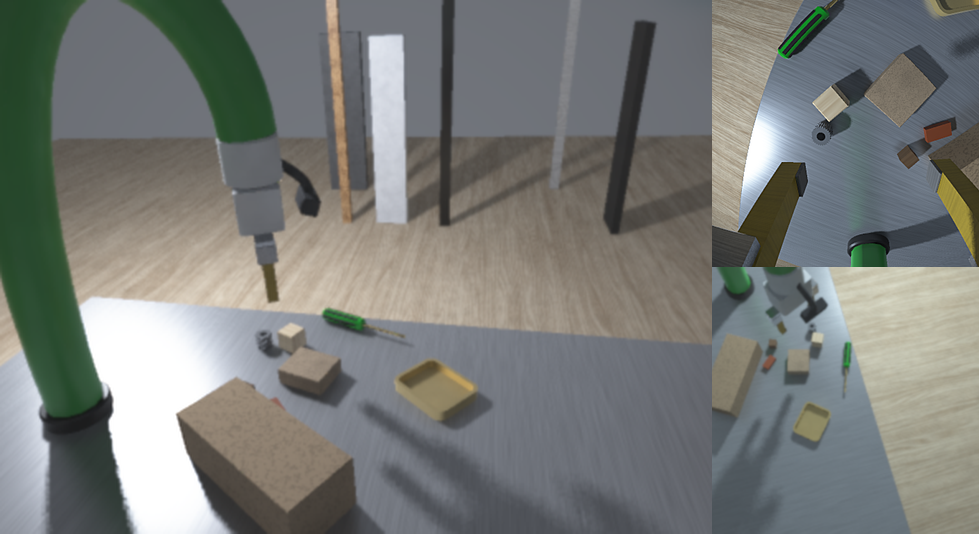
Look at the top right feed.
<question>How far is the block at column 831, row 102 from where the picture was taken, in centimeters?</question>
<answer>About 20.2 cm from the camera.</answer>
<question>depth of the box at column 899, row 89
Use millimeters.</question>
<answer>199 mm, roughly.</answer>
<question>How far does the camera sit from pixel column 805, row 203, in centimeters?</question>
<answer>That's 29.6 cm.</answer>
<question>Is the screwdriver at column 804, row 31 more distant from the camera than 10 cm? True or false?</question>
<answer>true</answer>
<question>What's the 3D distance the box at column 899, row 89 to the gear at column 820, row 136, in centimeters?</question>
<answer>Around 11.8 cm, point to point.</answer>
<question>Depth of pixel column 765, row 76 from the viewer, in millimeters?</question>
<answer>914 mm or so.</answer>
